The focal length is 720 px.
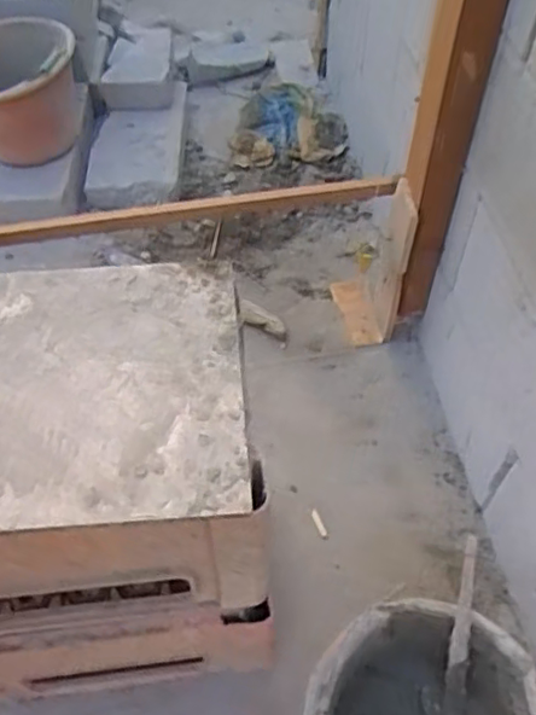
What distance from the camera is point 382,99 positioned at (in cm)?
151.3

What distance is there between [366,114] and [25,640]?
49.92 inches

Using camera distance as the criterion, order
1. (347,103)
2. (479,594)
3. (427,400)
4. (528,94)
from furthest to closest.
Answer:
(347,103) > (427,400) > (479,594) > (528,94)

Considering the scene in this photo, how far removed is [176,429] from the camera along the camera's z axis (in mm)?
646

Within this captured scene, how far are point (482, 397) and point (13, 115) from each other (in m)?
1.15

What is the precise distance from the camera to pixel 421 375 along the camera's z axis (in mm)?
1323

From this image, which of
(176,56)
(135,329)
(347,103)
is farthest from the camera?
(176,56)

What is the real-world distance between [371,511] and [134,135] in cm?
101.3

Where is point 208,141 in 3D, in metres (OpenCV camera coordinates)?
(-0.148, -0.527, 1.769)

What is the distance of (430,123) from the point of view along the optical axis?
1.03m

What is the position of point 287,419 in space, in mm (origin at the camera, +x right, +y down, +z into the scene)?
(35, 113, 1295)

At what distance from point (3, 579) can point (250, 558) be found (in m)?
0.24

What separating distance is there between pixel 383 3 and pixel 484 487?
88.8cm

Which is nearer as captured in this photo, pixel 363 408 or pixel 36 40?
pixel 363 408

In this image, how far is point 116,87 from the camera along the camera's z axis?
1712mm

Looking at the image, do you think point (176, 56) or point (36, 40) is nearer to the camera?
point (36, 40)

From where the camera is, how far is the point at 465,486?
1204 millimetres

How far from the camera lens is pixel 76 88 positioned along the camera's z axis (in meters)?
1.70

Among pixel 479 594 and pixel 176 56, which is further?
pixel 176 56

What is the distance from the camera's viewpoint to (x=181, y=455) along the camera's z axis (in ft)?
2.06

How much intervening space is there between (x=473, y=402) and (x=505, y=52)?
53.1 cm

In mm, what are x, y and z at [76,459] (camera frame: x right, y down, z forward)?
(-170, 91, 627)

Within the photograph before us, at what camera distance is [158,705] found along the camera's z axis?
101.3 cm
